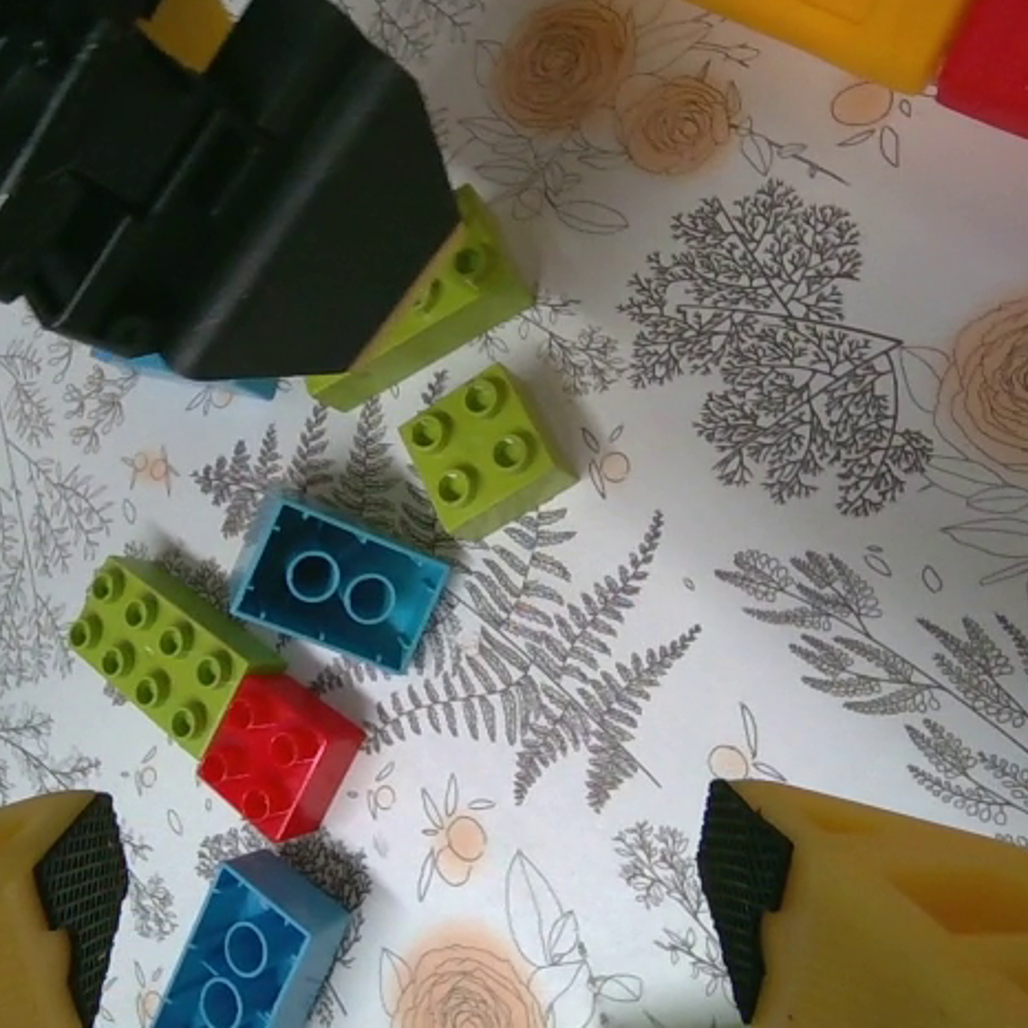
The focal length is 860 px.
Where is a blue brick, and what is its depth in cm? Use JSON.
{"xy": [259, 951], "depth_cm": 21.9}
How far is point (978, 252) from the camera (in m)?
0.18
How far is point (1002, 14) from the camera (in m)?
0.15
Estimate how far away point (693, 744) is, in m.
0.20
